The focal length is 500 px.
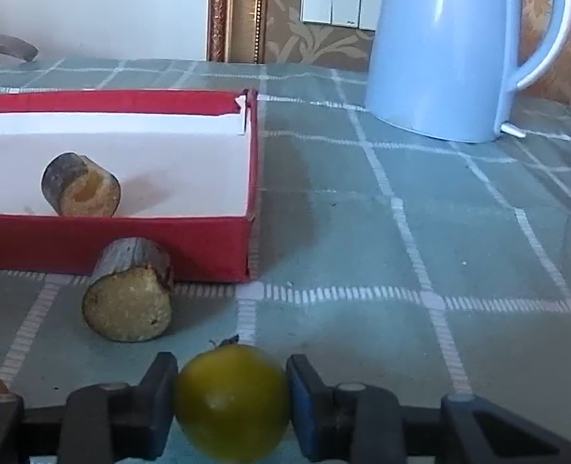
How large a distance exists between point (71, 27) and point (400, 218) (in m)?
0.718

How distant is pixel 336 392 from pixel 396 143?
0.360 m

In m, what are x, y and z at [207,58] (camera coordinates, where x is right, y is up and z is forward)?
(-0.112, 0.260, 0.714)

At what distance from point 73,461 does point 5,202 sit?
257mm

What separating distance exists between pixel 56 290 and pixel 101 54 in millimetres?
698

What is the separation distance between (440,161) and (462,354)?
234 millimetres

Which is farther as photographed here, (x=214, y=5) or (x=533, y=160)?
(x=214, y=5)

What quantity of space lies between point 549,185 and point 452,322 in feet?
0.768

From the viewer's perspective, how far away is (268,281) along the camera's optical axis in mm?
238

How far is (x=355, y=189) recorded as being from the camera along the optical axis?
33.6cm

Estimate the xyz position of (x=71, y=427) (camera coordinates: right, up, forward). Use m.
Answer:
(-0.035, -0.032, 0.073)

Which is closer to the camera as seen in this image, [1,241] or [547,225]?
[1,241]

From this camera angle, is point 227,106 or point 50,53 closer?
point 227,106

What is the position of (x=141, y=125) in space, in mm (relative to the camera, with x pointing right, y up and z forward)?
(-110, 83, 372)

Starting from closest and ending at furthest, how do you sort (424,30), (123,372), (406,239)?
(123,372)
(406,239)
(424,30)

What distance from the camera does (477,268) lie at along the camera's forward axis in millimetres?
268

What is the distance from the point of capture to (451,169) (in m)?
0.393

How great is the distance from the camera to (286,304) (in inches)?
8.85

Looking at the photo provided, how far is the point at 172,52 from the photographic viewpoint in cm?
79.8

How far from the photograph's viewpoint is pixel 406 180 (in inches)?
14.31

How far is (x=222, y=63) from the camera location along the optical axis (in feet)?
2.165

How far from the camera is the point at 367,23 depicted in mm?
710

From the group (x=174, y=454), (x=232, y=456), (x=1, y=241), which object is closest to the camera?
(x=232, y=456)
